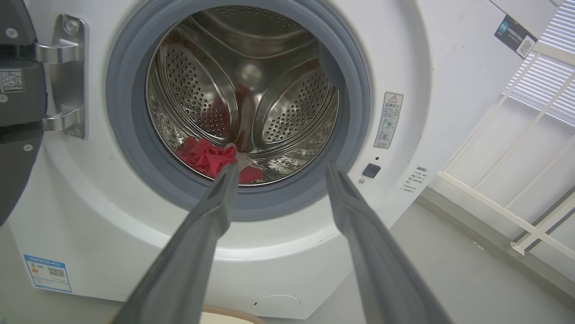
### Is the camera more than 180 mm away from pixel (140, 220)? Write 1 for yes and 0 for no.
1

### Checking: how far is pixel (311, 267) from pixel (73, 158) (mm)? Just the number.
433

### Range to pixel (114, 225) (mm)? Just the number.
335

